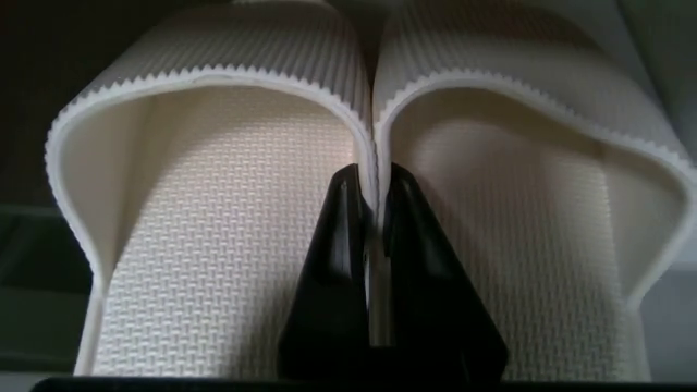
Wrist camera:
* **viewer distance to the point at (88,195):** 134 mm
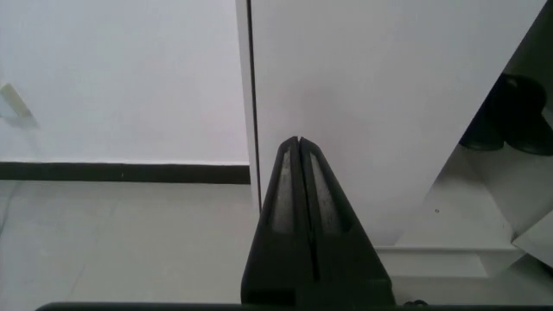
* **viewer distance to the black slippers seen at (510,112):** 478 mm
